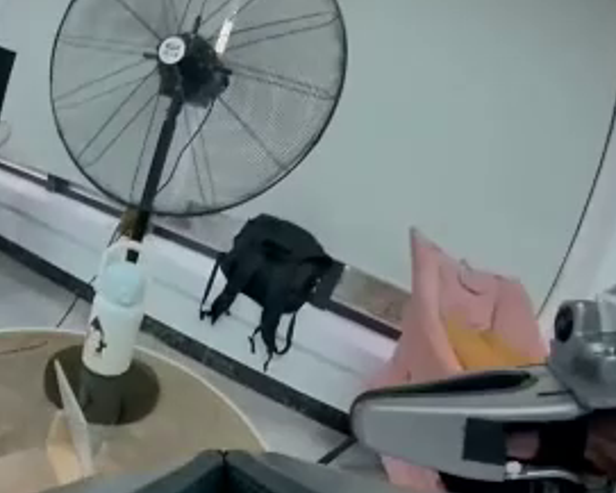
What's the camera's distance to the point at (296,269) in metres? 1.32
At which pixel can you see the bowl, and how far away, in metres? not found
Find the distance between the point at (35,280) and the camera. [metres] 1.41
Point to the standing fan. (196,69)
